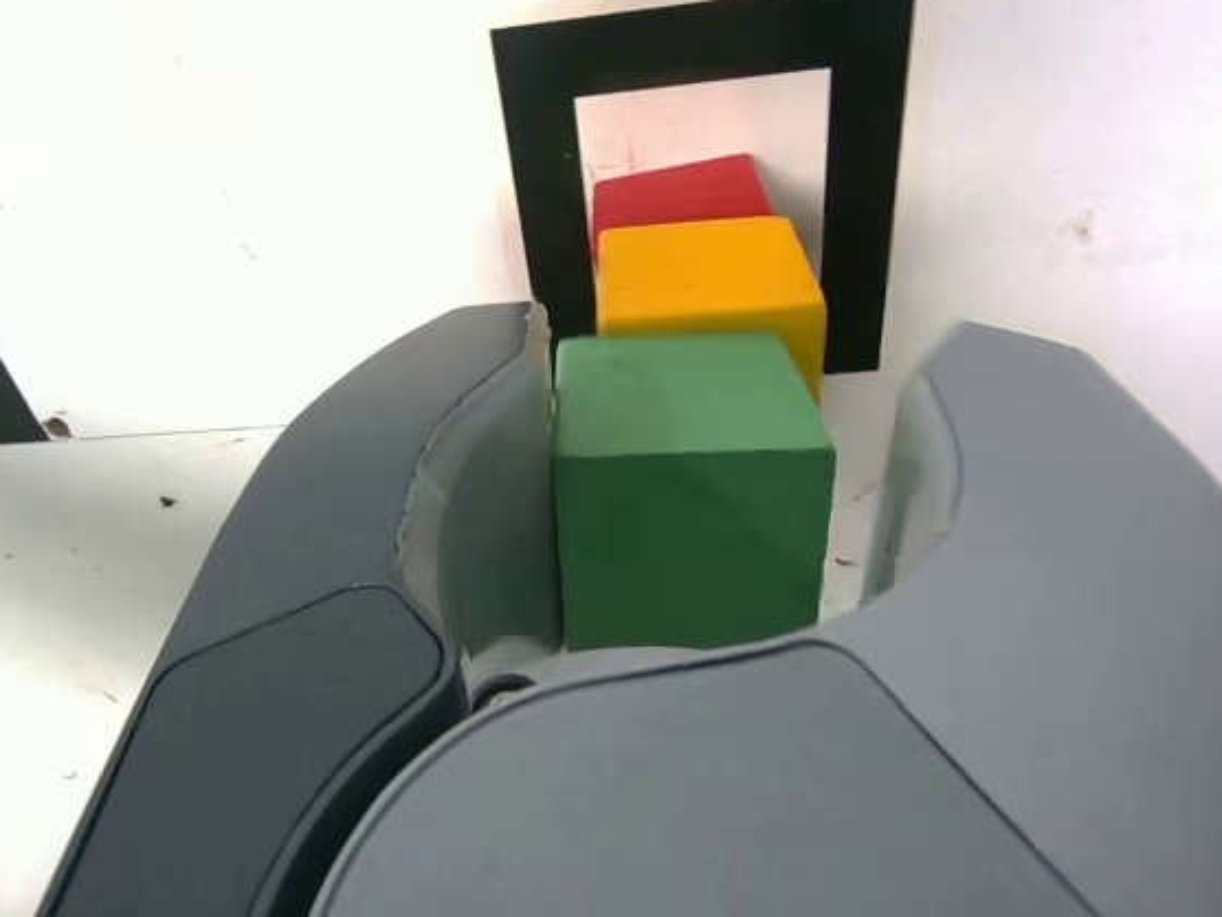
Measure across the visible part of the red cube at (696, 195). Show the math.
True span ≈ 4.1 cm
Opposite edges: (593, 218), (760, 181)
Span in pixels = √((760 - 593)² + (218 - 181)²) = 171 px
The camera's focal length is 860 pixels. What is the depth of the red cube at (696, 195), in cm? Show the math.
Distance from the camera = focal length · true span / span in pixels = 860 · 4.1 / 171 = 20.6 cm
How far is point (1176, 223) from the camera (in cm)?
21.8
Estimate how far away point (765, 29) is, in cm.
19.9
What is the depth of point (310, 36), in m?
0.21
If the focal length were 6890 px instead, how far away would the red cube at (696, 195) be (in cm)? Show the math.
Distance from the camera = focal length · true span / span in pixels = 6890 · 4.1 / 171 = 165.2 cm
